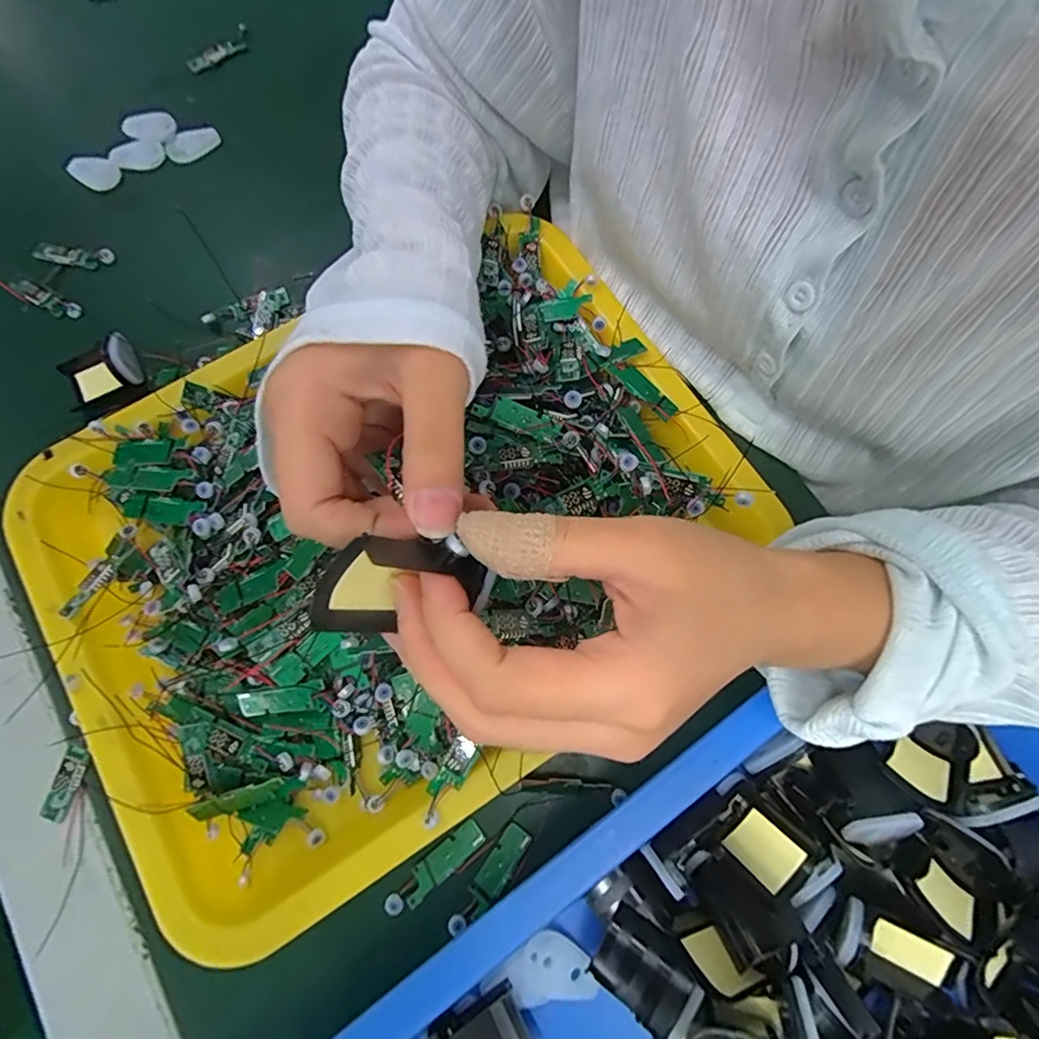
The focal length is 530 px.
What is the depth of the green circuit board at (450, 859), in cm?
25.1
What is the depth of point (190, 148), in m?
0.36
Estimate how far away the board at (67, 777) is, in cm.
25.7
